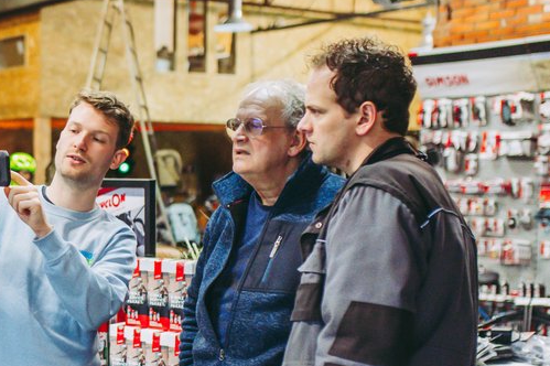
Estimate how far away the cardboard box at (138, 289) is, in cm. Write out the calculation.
Edges: (137, 259), (141, 326)
Real size ≈ 25.0 cm
Size in the image = √((141 − 137)² + (326 − 259)²) = 67 px
Focal length ≈ 910 px
Depth = focal length × real size / size in the image = 910 × 25.0 / 67 = 339.6 cm
